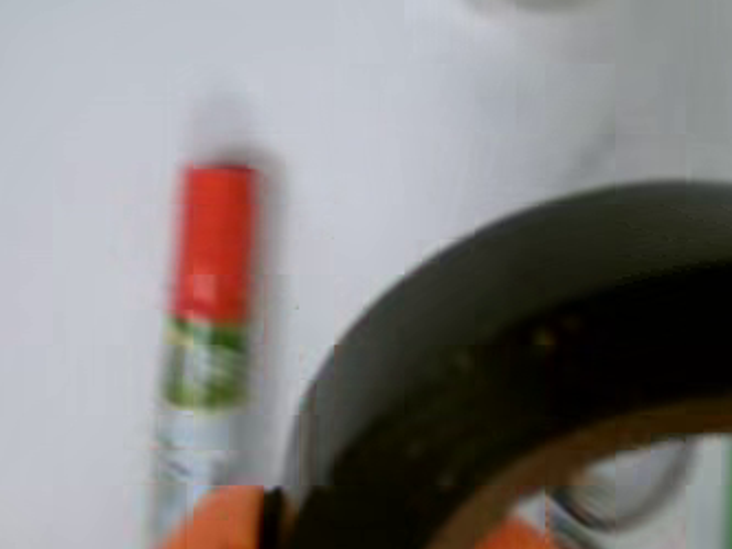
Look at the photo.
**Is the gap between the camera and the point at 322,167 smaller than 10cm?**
no

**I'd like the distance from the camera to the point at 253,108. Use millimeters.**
176mm or so.

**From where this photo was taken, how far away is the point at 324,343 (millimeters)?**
197mm or so.

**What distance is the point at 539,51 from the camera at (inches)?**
It's roughly 7.8in from the lens.

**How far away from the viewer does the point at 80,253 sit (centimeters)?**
16.9cm from the camera.

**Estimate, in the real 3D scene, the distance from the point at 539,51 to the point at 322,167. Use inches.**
Best guess: 2.6in.

